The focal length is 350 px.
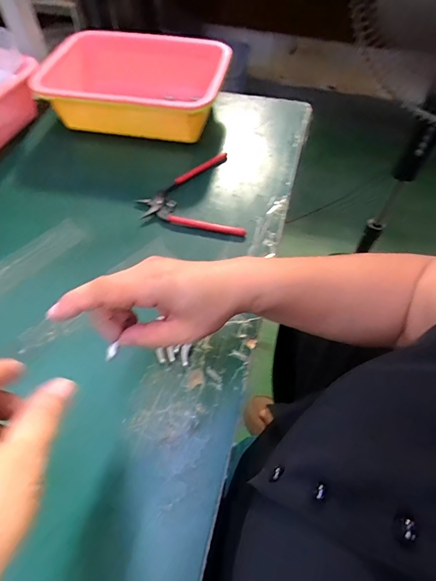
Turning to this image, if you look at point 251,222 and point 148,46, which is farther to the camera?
point 148,46

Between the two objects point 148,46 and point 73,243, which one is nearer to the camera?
point 73,243

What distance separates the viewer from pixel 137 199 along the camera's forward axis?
1.539 ft

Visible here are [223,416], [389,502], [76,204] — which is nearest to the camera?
[389,502]

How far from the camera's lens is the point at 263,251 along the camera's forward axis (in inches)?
17.01

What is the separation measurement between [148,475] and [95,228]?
29.1 cm

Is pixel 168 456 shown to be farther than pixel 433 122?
No

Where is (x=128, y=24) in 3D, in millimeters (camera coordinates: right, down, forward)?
(-391, -1165, 1546)

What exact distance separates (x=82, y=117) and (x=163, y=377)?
1.332ft

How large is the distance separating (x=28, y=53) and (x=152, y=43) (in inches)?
7.35

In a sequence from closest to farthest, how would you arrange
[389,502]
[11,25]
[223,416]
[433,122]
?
[389,502] < [223,416] < [11,25] < [433,122]

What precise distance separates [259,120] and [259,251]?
28.9cm

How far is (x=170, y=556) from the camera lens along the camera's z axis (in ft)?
0.89

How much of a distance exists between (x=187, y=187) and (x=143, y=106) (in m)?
0.12

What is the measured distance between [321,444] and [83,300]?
0.17m

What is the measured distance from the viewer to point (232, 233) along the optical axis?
44.1 centimetres

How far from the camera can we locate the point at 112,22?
5.155 ft

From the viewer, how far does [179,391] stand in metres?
0.34

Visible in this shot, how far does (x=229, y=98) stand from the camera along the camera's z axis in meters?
0.62

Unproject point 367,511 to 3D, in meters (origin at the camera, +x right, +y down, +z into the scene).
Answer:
(0.069, 0.102, 0.163)

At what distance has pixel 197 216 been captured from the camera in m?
0.46

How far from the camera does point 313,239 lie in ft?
4.68

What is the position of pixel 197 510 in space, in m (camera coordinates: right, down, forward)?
(-0.017, 0.177, 0.284)
